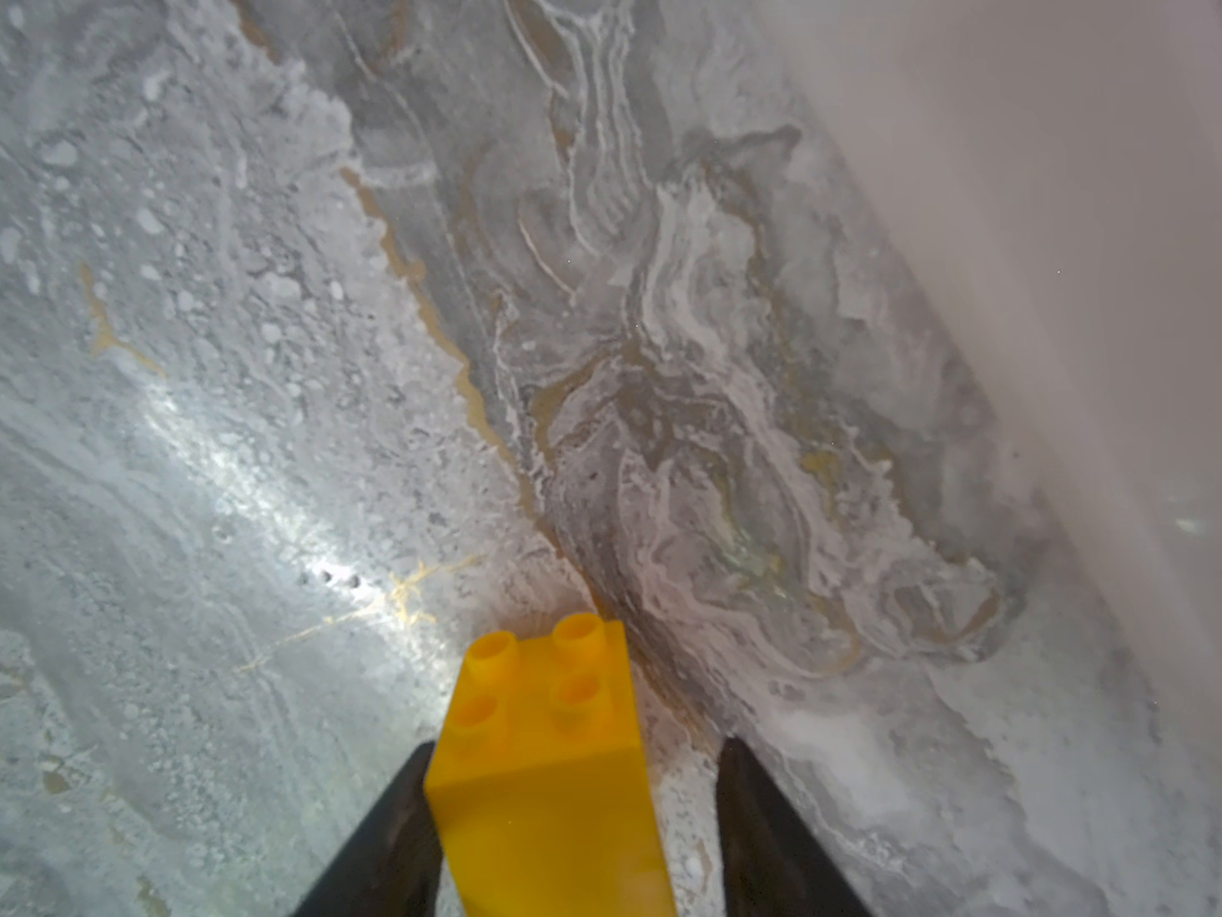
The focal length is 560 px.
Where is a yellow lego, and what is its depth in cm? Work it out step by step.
Pixel: (536, 789)
Edges: (435, 822), (647, 783)
Span in the image = sqrt((647 - 435)**2 + (822 - 783)**2) = 216 px
Physical span ~ 3.1 cm
Depth = focal length * physical span / span in the image = 560 * 3.1 / 216 = 8.0 cm
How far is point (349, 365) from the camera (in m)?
0.098
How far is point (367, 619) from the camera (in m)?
0.109
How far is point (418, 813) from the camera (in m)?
0.082
